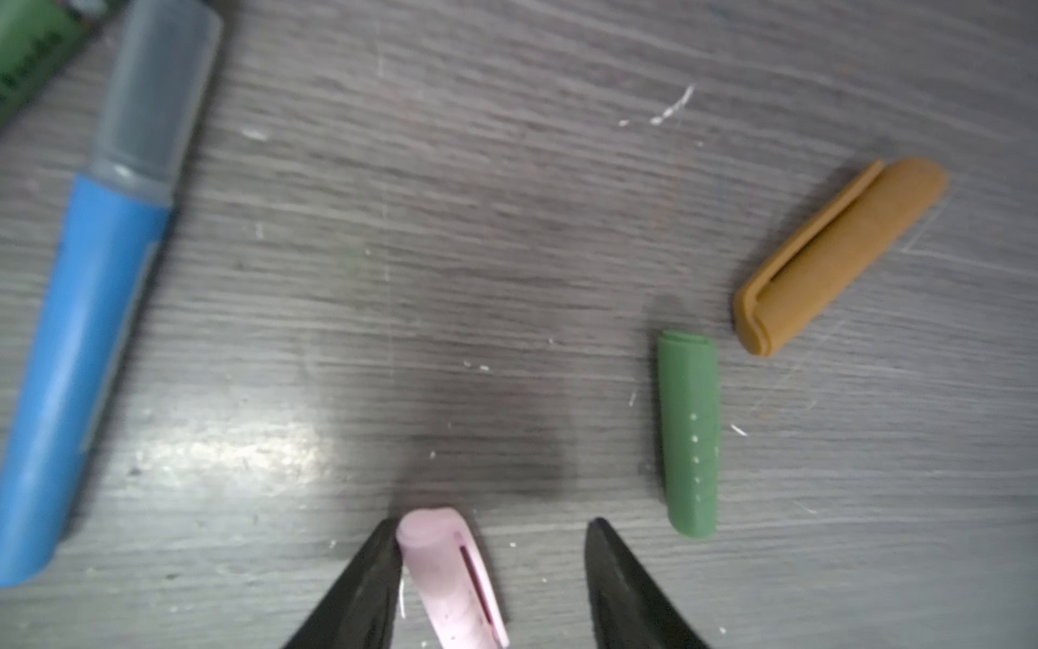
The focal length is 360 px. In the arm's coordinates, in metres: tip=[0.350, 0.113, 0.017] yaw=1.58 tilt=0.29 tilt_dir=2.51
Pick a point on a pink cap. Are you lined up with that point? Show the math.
Pink cap: pixel (434, 537)
Where the gripper would land: (498, 516)
Offset right in the picture ≈ -0.017 m
Offset up in the picture ≈ 0.003 m
Picture right, in the arm's axes = (cos(yaw), sin(yaw)) = (cos(1.58), sin(1.58)) = (-0.009, 1.000)
Picture up, in the arm's axes = (-sin(yaw), cos(yaw)) = (-1.000, -0.009)
Move = offset right × picture right + offset up × picture up = -0.017 × (-0.009, 1.000) + 0.003 × (-1.000, -0.009) = (-0.003, -0.017) m
Goal = tip + move = (0.350, 0.113) + (-0.003, -0.017) = (0.347, 0.096) m
Distance to move = √((-0.003)² + (-0.017)²) = 0.017 m
Lined up (within 0.02 m)? 0.017 < 0.02, so yes
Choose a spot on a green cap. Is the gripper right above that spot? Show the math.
Green cap: pixel (690, 386)
Where the gripper would land: (498, 516)
Offset right in the picture ≈ 0.047 m
Offset up in the picture ≈ 0.037 m
Picture right, in the arm's axes = (cos(yaw), sin(yaw)) = (cos(1.58), sin(1.58)) = (-0.009, 1.000)
Picture up, in the arm's axes = (-sin(yaw), cos(yaw)) = (-1.000, -0.009)
Move = offset right × picture right + offset up × picture up = 0.047 × (-0.009, 1.000) + 0.037 × (-1.000, -0.009) = (-0.037, 0.047) m
Goal = tip + move = (0.350, 0.113) + (-0.037, 0.047) = (0.313, 0.160) m
Distance to move = √((-0.037)² + 0.047²) = 0.060 m
Lined up (within 0.02 m)? 0.060 ≥ 0.02, so no
